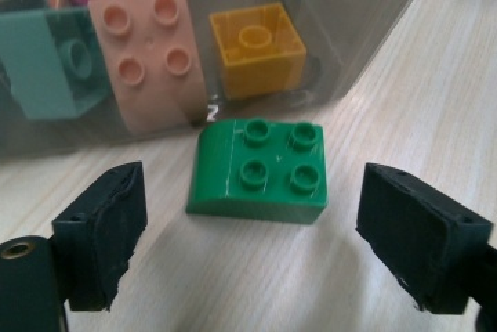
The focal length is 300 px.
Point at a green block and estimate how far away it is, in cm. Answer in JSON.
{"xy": [260, 168], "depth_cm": 10.0}
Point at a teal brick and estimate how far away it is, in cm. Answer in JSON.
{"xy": [44, 58], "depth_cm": 8.4}
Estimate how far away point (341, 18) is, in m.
0.089
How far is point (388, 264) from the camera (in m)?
0.077
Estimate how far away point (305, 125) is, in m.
0.105
